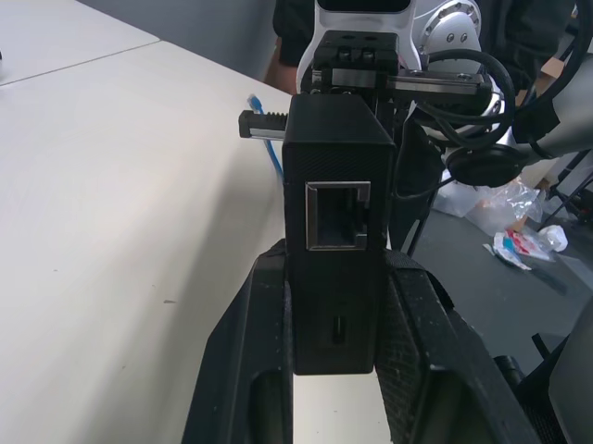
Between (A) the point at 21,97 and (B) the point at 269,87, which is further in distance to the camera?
(B) the point at 269,87

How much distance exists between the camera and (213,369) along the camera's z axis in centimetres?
6.1

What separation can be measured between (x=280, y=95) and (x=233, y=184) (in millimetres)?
351

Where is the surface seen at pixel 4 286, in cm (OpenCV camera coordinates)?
(-15.0, 3.2, 18.4)

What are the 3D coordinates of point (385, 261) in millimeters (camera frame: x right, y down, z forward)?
(20, 9, 82)

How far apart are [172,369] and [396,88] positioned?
17.5 centimetres

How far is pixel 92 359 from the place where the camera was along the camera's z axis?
0.174m

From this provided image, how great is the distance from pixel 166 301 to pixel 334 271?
164 millimetres

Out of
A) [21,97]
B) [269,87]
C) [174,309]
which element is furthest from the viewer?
[269,87]

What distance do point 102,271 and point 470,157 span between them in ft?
0.957

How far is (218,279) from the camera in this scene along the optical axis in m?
0.243

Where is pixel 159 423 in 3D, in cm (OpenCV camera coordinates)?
(-6.3, 9.2, 16.5)

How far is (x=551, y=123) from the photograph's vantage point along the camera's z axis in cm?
28.6

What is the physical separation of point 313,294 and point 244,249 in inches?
7.87

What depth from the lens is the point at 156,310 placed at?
0.208m

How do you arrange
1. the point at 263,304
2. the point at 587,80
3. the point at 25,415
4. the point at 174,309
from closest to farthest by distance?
the point at 263,304 < the point at 25,415 < the point at 174,309 < the point at 587,80

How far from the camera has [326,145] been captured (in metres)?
0.073

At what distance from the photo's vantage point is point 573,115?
0.898 ft

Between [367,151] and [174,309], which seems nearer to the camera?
[367,151]

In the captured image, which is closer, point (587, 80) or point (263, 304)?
point (263, 304)

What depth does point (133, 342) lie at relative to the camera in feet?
0.618

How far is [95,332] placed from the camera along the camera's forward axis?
0.184 meters

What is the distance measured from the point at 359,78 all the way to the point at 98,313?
17.8 cm
